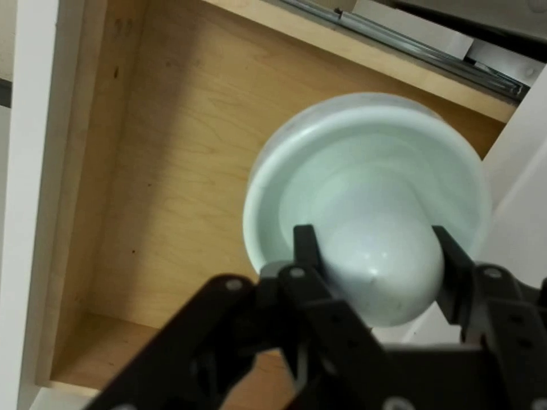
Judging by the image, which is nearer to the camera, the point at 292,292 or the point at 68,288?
the point at 292,292

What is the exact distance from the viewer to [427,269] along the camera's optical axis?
5.29 inches

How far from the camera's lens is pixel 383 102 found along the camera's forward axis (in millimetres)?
153

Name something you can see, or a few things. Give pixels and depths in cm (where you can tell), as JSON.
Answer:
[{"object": "metal slide", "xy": [413, 52]}, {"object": "open wooden drawer", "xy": [191, 171], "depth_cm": 40.2}]

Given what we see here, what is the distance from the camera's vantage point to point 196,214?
42.7 centimetres

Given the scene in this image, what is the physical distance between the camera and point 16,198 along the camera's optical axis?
0.268 m

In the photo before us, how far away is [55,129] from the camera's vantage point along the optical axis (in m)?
0.257

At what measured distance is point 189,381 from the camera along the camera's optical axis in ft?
0.280

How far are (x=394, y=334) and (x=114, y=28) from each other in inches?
11.05

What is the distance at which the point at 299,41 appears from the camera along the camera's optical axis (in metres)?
0.344

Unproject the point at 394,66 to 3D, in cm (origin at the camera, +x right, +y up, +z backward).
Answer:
(7.7, 8.8, -26.4)

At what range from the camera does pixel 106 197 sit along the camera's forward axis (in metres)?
0.407

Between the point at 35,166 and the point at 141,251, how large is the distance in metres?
0.205

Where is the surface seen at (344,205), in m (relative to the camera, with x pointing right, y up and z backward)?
(0.026, 0.000, -0.152)

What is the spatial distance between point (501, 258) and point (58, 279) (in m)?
0.327

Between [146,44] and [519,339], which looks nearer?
[519,339]

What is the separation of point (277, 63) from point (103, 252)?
0.267m
